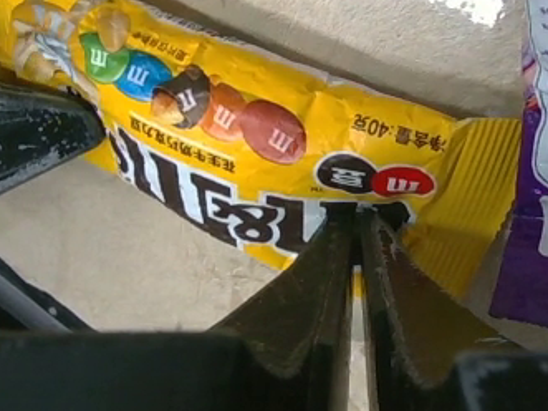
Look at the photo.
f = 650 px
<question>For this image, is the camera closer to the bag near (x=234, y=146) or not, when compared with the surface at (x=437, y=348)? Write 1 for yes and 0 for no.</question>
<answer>0</answer>
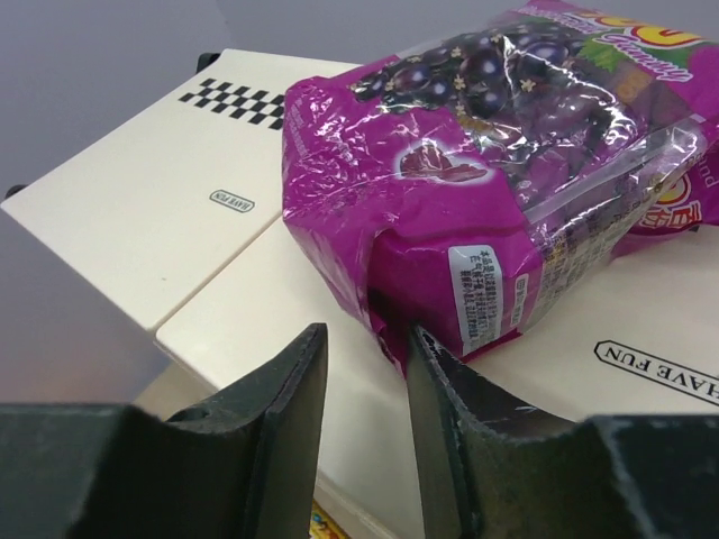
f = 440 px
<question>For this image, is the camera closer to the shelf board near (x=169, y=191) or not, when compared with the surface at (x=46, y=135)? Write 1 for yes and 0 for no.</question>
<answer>1</answer>
